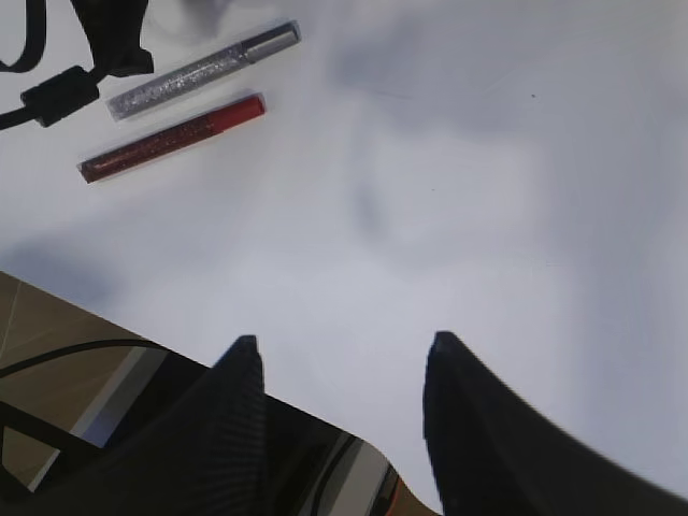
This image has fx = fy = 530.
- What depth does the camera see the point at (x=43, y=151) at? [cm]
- 36 cm
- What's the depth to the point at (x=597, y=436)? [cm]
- 32 cm
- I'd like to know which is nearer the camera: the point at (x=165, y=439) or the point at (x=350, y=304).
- the point at (x=165, y=439)
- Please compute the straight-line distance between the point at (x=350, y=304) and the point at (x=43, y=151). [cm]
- 23 cm
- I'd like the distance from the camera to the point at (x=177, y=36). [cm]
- 33 cm
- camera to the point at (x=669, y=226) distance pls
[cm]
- 29 cm
